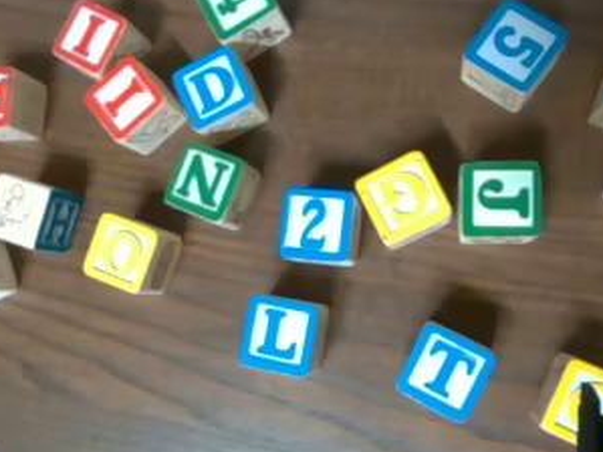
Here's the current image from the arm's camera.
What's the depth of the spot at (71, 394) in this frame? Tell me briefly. About 32.1 centimeters from the camera.
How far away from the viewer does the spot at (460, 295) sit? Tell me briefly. 28.9 centimeters or so.
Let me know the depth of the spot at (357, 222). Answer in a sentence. That's 28.3 centimeters.
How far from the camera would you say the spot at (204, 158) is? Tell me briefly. Maybe 28.8 centimeters.
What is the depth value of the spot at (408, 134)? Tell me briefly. 30.2 centimeters or so.
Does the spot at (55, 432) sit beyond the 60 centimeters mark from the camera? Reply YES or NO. NO
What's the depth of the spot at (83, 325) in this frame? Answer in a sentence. It's about 32.3 centimeters away.
